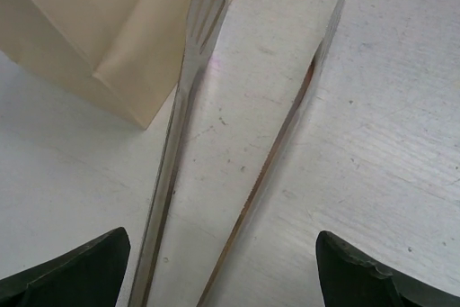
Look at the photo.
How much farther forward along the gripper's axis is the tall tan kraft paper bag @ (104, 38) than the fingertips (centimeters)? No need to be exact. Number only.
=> 8
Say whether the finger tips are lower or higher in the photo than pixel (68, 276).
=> higher
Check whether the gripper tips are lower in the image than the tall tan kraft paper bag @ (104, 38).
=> yes
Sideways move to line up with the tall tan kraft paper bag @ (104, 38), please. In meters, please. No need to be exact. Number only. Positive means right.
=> -0.06
